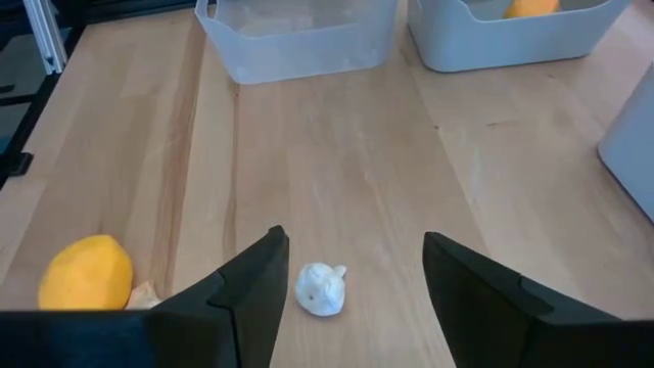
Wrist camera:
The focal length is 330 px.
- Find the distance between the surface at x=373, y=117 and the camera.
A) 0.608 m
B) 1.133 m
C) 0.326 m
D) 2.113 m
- C)
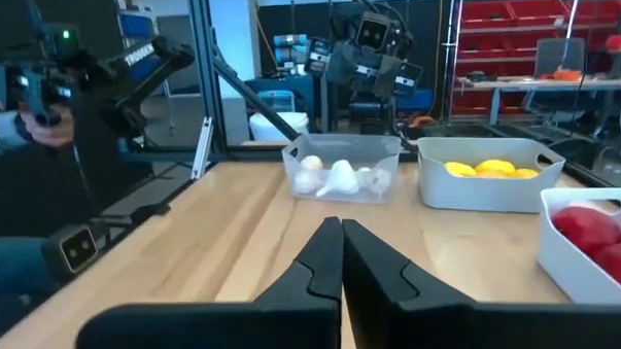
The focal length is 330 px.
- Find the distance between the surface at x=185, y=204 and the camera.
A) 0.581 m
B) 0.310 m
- A)
